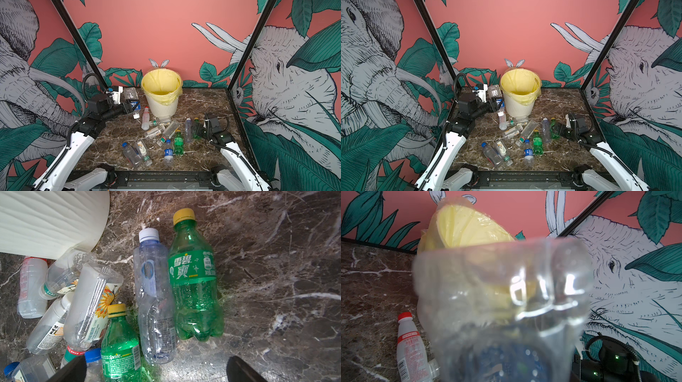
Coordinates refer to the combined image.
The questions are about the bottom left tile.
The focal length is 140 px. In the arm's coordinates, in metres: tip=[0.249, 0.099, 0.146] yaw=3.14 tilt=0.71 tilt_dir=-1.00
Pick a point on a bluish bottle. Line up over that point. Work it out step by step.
Bluish bottle: at (152, 294)
Going straight down, the gripper lands at: (186, 334)
Error right in the picture ~ -0.046 m
Error up in the picture ~ 0.046 m
Picture right, in the arm's axes = (cos(yaw), sin(yaw)) = (cos(3.14), sin(3.14)) = (-1.000, 0.002)
Picture up, in the arm's axes = (-sin(yaw), cos(yaw)) = (-0.002, -1.000)
Move = error right * picture right + error up * picture up = -0.046 * (-1.000, 0.002) + 0.046 * (-0.002, -1.000) = (0.046, -0.046) m
Goal = tip + move = (0.249, 0.099) + (0.046, -0.046) = (0.295, 0.053) m
Distance to move = sqrt(0.046**2 + (-0.046)**2) = 0.065 m
Already lined up (within 0.02 m)? 0.065 >= 0.02, so no
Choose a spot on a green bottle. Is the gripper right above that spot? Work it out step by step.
Green bottle: at (195, 282)
Going straight down, the gripper lands at: (186, 334)
Error right in the picture ~ 0.013 m
Error up in the picture ~ 0.057 m
Picture right, in the arm's axes = (cos(yaw), sin(yaw)) = (cos(3.14), sin(3.14)) = (-1.000, 0.002)
Picture up, in the arm's axes = (-sin(yaw), cos(yaw)) = (-0.002, -1.000)
Move = error right * picture right + error up * picture up = 0.013 * (-1.000, 0.002) + 0.057 * (-0.002, -1.000) = (-0.013, -0.057) m
Goal = tip + move = (0.249, 0.099) + (-0.013, -0.057) = (0.236, 0.042) m
Distance to move = sqrt((-0.013)**2 + (-0.057)**2) = 0.058 m
Lined up (within 0.02 m)? 0.058 >= 0.02, so no
